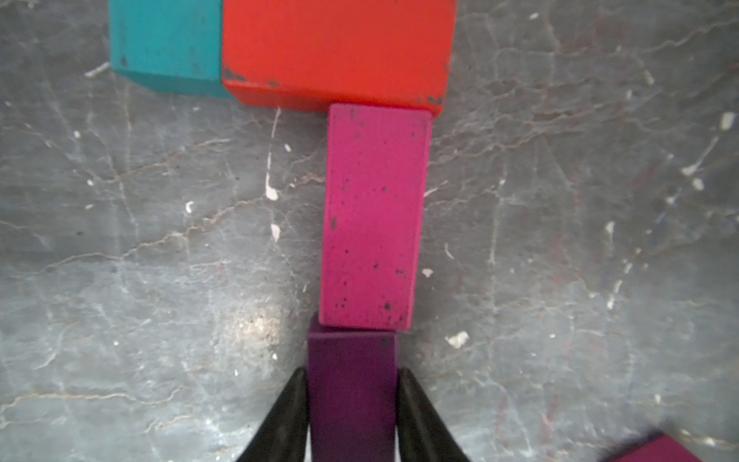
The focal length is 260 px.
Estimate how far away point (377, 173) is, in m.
0.07
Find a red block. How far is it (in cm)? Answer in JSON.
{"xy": [337, 48], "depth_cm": 6.6}
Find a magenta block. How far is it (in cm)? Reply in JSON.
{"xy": [373, 216], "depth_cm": 7.4}
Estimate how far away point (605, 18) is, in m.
0.08
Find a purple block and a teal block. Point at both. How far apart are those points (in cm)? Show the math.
Purple block: at (353, 352), depth ~ 8.0 cm
Teal block: at (165, 38), depth ~ 6.6 cm
Offset in the image plane ~ 9.4 cm
Depth offset = 8.0 - 6.6 = 1.4 cm
Straight-line distance = sqrt(offset in the image plane**2 + depth offset**2) = sqrt(9.4**2 + 1.4**2) = 9.5 cm
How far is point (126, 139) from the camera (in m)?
0.08
